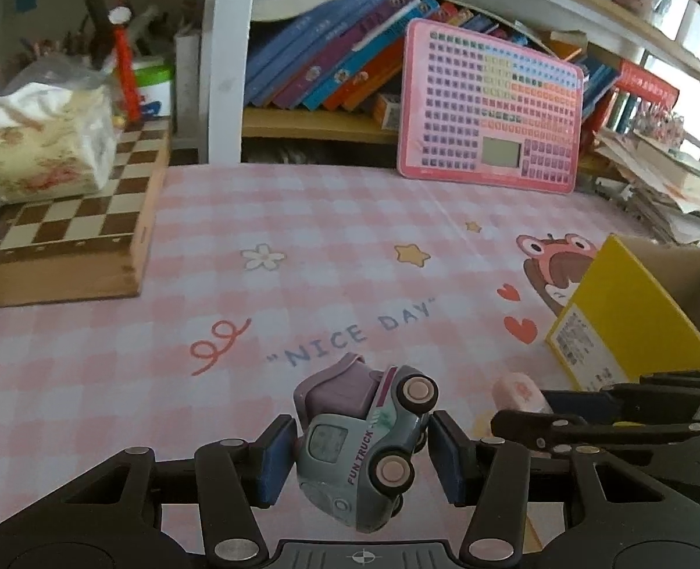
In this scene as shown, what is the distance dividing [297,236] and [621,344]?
0.305 metres

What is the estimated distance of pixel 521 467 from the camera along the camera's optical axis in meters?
0.082

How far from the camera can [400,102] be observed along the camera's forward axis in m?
0.530

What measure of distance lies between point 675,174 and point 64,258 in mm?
847

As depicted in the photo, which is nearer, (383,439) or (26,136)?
(383,439)

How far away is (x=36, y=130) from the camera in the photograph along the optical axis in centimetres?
28.7

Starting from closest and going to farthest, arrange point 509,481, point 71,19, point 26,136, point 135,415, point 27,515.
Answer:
1. point 27,515
2. point 509,481
3. point 135,415
4. point 26,136
5. point 71,19

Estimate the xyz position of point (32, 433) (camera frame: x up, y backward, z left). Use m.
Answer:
(-0.092, -0.219, 0.211)

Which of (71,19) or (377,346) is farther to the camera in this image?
(71,19)

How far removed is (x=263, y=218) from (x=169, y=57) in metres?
0.302

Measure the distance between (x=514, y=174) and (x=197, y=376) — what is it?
0.527 meters

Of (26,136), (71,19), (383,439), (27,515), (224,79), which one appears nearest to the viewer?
(27,515)

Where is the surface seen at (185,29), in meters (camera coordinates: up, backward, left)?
(0.334, -0.469, 0.215)

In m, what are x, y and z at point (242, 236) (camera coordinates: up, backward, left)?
(0.047, -0.408, 0.103)

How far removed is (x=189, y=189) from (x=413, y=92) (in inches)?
11.90

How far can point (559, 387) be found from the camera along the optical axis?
32.8 centimetres

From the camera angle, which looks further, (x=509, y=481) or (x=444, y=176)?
(x=444, y=176)

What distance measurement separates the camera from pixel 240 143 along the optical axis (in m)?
0.553

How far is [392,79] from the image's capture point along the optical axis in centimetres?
58.3

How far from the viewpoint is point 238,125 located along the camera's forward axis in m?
0.494

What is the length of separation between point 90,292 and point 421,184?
1.361ft

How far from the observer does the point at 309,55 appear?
0.534 meters

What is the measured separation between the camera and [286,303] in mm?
348
